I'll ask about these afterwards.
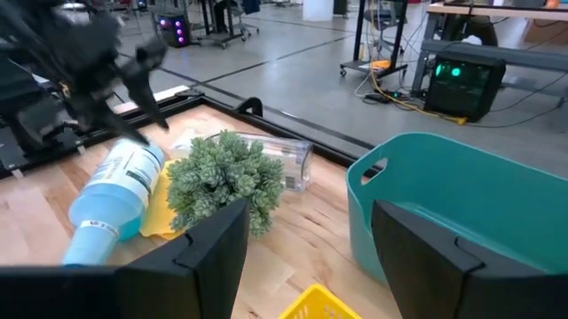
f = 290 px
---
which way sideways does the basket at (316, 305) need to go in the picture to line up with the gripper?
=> left
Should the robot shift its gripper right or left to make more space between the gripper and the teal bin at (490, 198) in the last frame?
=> left
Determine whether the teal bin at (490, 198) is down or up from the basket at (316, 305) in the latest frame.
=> up
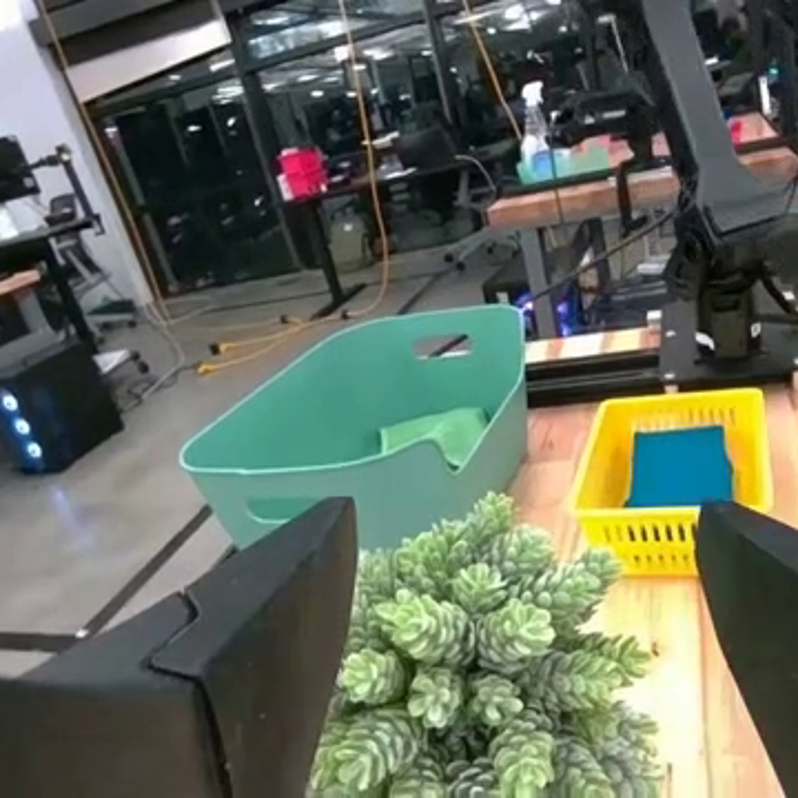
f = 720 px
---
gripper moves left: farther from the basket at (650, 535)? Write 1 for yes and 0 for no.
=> 1
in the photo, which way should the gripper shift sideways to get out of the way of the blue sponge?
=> left
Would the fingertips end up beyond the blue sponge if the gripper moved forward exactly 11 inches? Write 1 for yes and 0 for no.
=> 0
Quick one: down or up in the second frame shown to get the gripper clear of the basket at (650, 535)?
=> up
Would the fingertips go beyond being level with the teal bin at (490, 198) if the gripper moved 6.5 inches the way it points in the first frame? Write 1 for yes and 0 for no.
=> 0
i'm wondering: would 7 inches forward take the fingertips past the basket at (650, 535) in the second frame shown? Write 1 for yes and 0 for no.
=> 0
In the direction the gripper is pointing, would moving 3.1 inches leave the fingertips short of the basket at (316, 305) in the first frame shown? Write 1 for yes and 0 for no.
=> 1
